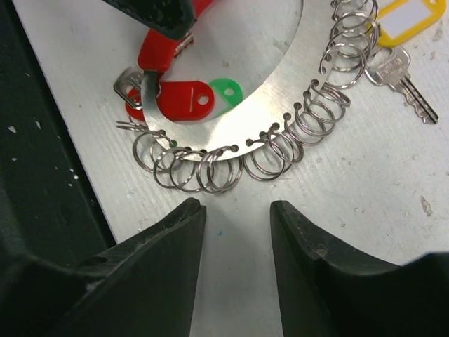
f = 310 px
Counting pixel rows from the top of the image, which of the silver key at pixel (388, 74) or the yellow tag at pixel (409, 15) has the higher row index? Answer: the silver key
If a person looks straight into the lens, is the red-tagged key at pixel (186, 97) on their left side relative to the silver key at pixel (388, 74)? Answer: no
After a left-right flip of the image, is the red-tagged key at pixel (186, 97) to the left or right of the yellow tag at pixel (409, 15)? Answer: right
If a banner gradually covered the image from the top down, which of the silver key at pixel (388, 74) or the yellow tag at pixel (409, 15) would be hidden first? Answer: the yellow tag
